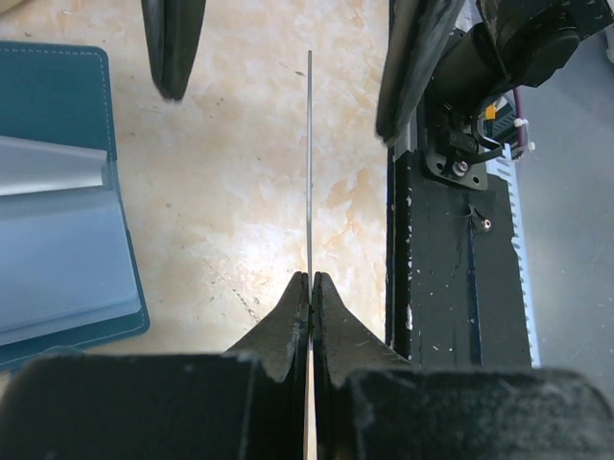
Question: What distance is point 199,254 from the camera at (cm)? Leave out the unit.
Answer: 24.7

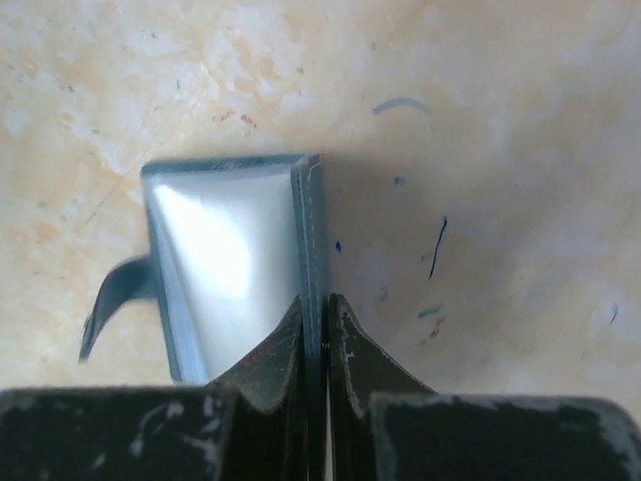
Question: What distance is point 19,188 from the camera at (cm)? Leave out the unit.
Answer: 21.7

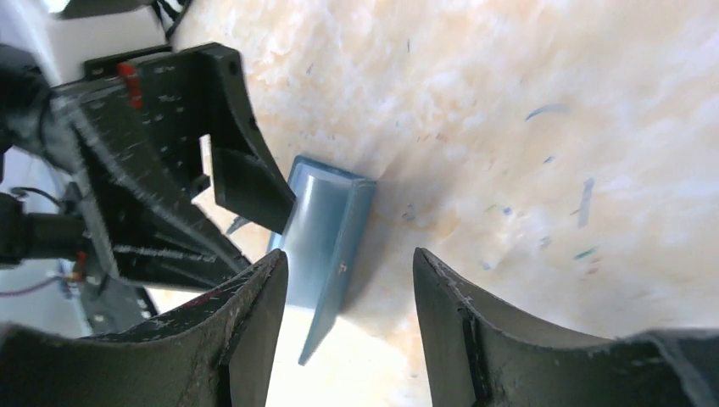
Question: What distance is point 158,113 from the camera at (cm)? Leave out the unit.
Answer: 18.0

